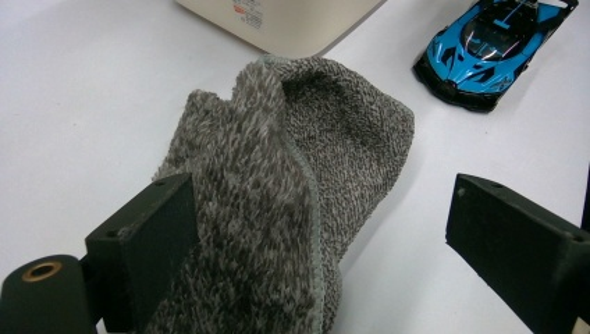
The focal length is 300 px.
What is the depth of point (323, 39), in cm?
24.7
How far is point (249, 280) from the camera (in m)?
0.107
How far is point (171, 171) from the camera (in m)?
0.156
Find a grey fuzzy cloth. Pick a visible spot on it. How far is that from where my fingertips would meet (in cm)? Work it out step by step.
Where the fingertips would meet: pixel (322, 184), depth ≈ 11.2 cm
Grey fuzzy cloth: pixel (333, 134), depth ≈ 18.0 cm
Ahead = object depth − fingertip depth = 18.0 − 11.2 = 6.8 cm
Right of the fingertips ≈ 1.3 cm
Down from the fingertips ≈ -2.6 cm
Distance = √(ahead² + right² + down²) = √(6.8² + 1.3² + (-2.6)²) = 7.4 cm
